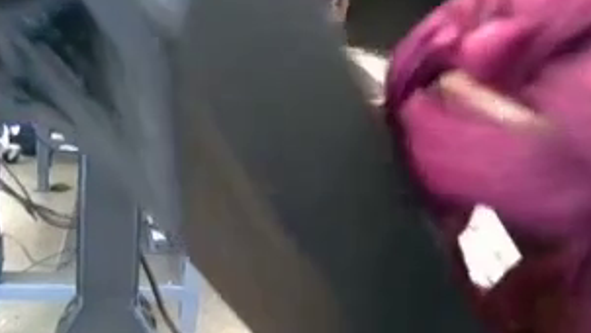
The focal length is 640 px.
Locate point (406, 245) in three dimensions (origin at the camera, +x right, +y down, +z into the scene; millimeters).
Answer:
(10, 7, 56)

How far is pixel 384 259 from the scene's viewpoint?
2.18 inches

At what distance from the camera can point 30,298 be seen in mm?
1813

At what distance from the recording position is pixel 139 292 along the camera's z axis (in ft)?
1.452

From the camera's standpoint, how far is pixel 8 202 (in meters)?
2.269

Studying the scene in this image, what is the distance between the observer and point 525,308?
0.060 metres

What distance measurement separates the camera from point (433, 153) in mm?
57

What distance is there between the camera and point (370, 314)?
0.056 metres

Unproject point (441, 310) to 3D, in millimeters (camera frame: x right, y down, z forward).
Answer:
(14, 13, 57)

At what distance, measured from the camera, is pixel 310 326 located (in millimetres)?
58

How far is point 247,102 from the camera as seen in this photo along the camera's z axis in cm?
5.2
